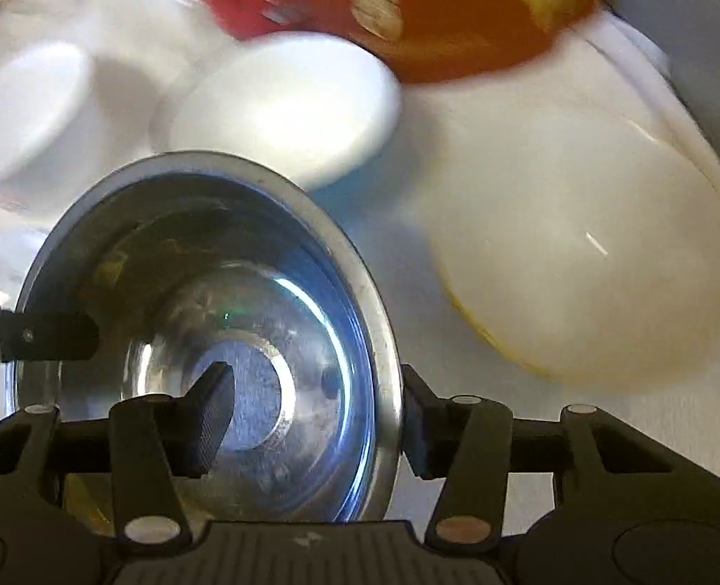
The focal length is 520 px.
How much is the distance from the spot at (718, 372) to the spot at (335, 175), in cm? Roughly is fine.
23 cm
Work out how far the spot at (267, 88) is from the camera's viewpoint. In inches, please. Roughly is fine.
13 in
